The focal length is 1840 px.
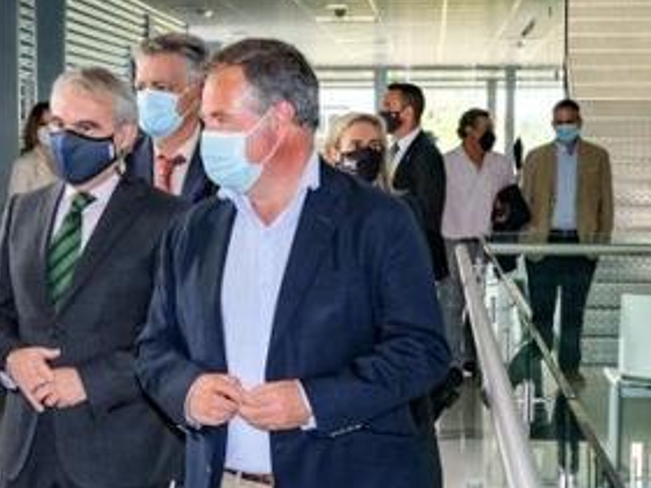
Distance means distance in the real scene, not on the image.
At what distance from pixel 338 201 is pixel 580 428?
26.7 inches

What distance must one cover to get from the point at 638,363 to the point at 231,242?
720 cm

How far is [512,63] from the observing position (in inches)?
1327

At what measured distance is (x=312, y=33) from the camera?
24.2 metres

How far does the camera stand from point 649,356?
10544 mm

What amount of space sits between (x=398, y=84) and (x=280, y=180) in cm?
467

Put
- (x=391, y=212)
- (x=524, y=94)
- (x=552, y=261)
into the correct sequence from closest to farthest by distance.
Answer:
(x=391, y=212) < (x=552, y=261) < (x=524, y=94)

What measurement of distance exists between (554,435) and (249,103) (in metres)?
0.95

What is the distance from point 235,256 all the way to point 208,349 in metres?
0.20

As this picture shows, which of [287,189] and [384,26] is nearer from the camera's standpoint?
[287,189]

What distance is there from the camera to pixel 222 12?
791 inches

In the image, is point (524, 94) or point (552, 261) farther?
point (524, 94)

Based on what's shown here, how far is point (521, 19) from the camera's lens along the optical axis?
22189 millimetres

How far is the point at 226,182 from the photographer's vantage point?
3553 mm

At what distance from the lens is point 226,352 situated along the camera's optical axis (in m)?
3.60

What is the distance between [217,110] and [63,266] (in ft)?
3.03

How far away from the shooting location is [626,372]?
1055cm

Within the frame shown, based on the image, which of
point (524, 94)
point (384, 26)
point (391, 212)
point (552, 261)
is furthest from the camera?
point (524, 94)

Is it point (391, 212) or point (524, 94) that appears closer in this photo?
point (391, 212)

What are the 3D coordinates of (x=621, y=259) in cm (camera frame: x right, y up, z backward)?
(162, -9, -1020)

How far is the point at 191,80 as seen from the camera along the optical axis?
4.92 meters

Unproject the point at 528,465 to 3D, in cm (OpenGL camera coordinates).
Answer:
(29, -32, -268)

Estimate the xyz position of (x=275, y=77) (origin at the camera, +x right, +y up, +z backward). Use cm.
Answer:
(-10, 32, -359)
